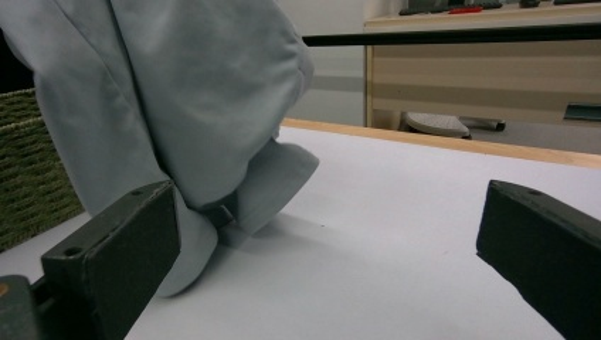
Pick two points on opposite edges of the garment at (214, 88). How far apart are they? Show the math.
True span ≈ 18.1 cm
Edge pixels: (61, 159), (305, 48)
Span in pixels = √((305 - 61)² + (159 - 48)²) = 268 px
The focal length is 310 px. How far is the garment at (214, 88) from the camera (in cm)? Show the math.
Depth = focal length · true span / span in pixels = 310 · 18.1 / 268 = 20.9 cm
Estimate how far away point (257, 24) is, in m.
0.214
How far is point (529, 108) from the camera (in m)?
1.251
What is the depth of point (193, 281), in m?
0.252
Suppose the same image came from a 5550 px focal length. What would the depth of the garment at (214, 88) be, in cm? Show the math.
Depth = focal length · true span / span in pixels = 5550 · 18.1 / 268 = 374.8 cm
